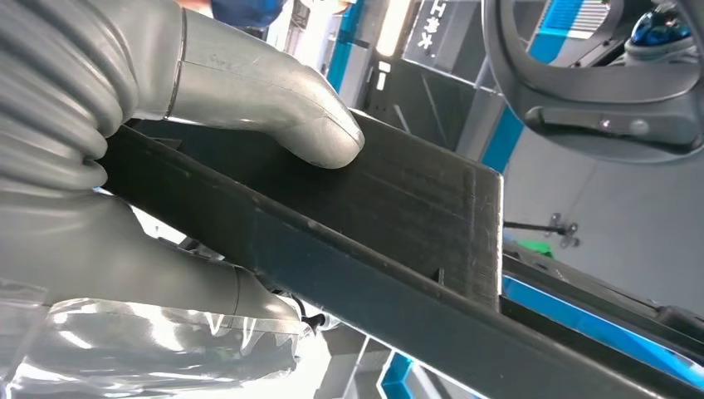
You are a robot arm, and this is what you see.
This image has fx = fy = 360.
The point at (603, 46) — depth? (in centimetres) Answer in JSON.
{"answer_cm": 24.0}
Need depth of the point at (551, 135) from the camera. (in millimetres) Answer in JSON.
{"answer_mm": 242}
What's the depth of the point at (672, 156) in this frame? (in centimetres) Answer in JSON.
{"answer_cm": 19.3}
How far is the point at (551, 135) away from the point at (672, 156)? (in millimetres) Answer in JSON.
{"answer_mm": 66}
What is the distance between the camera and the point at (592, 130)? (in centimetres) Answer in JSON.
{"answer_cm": 22.0}
